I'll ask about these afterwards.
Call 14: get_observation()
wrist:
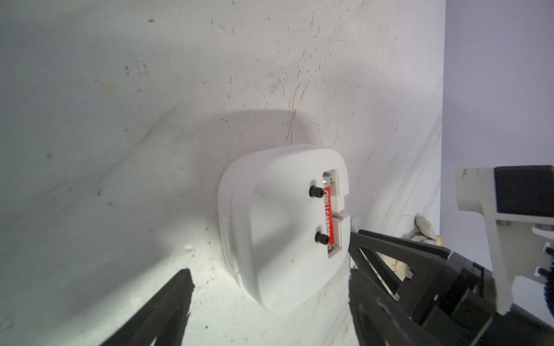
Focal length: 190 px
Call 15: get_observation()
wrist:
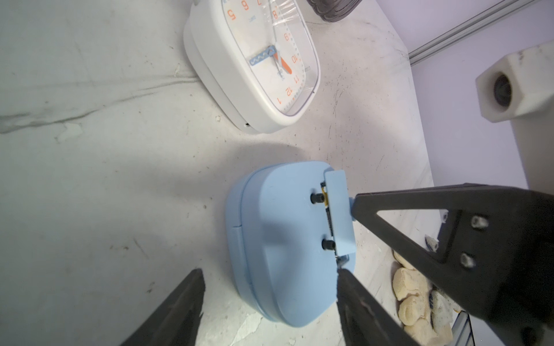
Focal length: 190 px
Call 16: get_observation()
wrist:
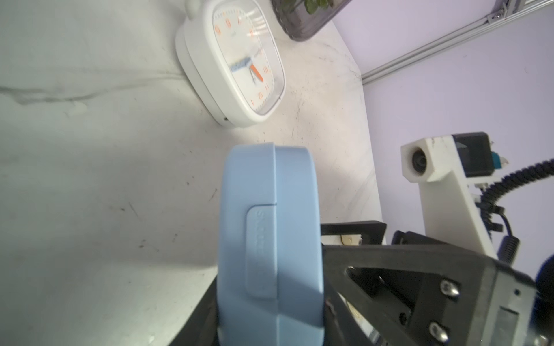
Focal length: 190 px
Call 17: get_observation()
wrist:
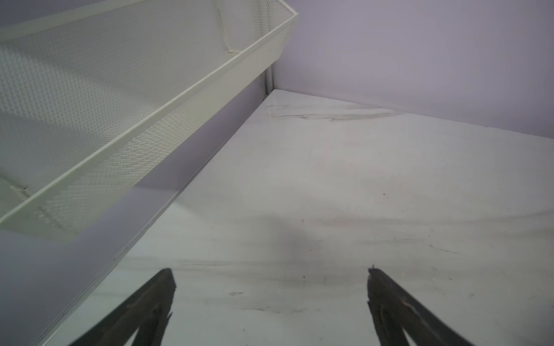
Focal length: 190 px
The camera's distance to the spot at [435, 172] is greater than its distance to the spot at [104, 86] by 10.2 centimeters.
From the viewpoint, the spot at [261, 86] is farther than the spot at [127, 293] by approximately 27.7 centimeters.
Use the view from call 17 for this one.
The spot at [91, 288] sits 24.8 centimeters from the camera.
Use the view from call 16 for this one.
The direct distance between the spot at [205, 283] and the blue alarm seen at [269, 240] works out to 10.5 centimeters.
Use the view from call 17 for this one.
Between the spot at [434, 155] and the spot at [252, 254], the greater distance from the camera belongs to the spot at [434, 155].
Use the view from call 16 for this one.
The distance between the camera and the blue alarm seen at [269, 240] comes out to 6.9 centimeters.
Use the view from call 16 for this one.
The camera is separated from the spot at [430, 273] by 10.6 centimeters.
